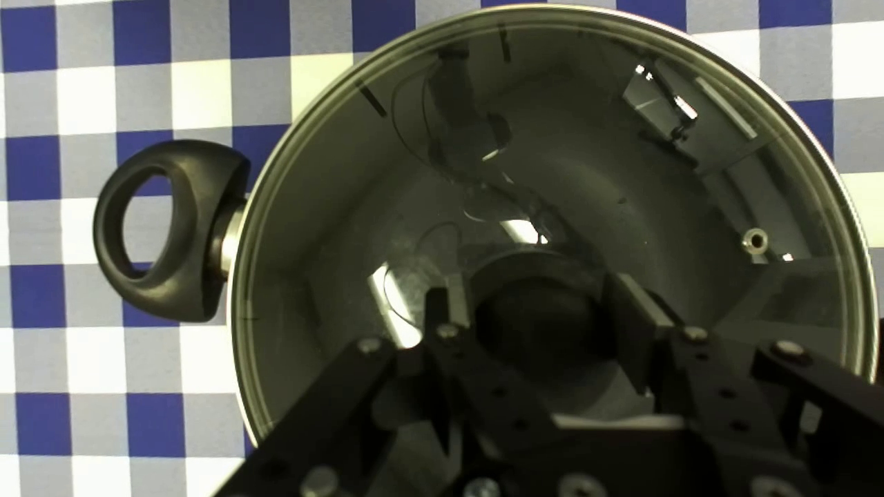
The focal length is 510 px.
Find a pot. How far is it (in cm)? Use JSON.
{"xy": [544, 132], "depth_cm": 21.8}
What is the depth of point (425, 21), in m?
0.320
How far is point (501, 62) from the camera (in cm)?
21.2
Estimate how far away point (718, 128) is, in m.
0.202
